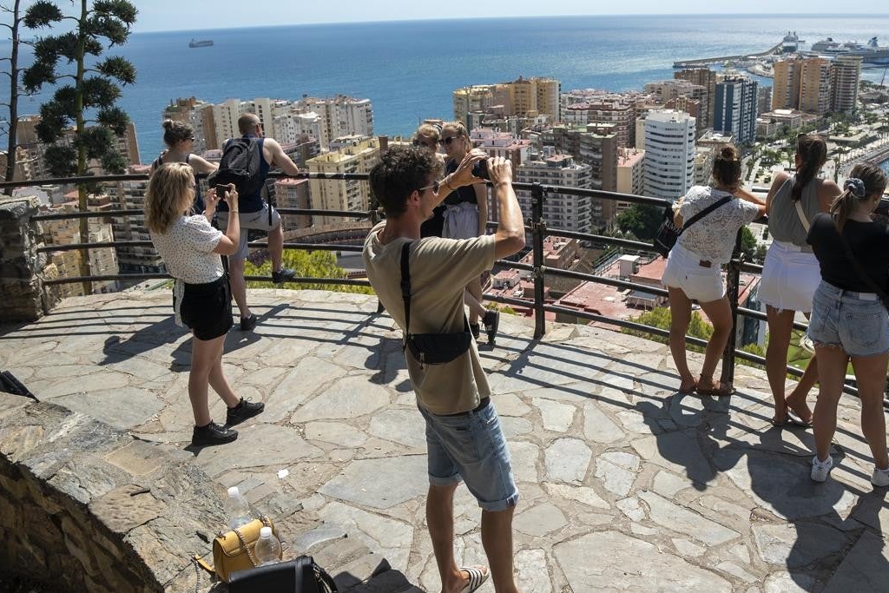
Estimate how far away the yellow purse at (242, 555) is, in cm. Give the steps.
Opposite edges: (212, 555), (273, 527)
Physical size ~ 20.5 cm
Size in pixels = sqrt((273 - 212)**2 + (555 - 527)**2) = 67 px
Focal length ~ 810 px
Distance = focal length * physical size / size in pixels = 810 * 20.5 / 67 = 247.8 cm
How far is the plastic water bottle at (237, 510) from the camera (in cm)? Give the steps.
Opposite edges: (232, 486), (238, 527)
Physical size ~ 15.3 cm
Size in pixels = sqrt((238 - 232)**2 + (527 - 486)**2) = 41 px
Distance = focal length * physical size / size in pixels = 810 * 15.3 / 41 = 302.3 cm
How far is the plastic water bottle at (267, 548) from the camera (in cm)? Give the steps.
Opposite edges: (267, 526), (267, 565)
Physical size ~ 12.1 cm
Size in pixels = 565 - 526 = 39 px
Distance = focal length * physical size / size in pixels = 810 * 12.1 / 39 = 251.3 cm
